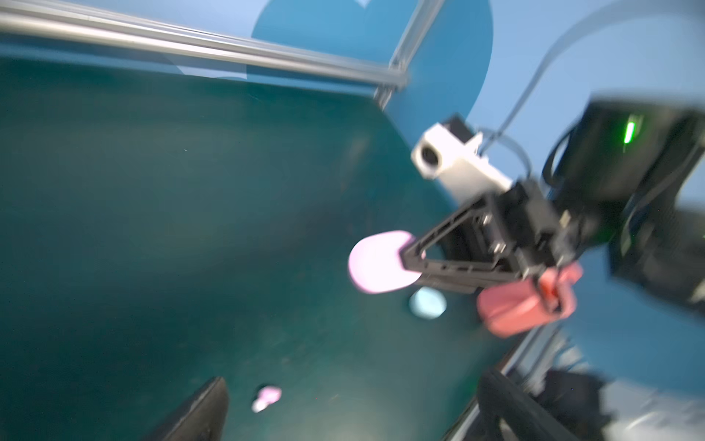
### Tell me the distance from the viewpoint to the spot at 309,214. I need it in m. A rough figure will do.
The spot at 309,214 appears at a camera distance of 0.44 m.

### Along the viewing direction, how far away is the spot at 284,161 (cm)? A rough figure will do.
Relative to the camera, the spot at 284,161 sits at a depth of 48 cm.

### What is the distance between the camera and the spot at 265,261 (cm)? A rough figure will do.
The spot at 265,261 has a depth from the camera of 37 cm.

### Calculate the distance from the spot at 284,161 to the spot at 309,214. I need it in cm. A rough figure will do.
The distance separating the spot at 284,161 and the spot at 309,214 is roughly 12 cm.

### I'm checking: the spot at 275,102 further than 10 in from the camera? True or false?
True

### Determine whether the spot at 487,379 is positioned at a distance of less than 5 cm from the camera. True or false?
False

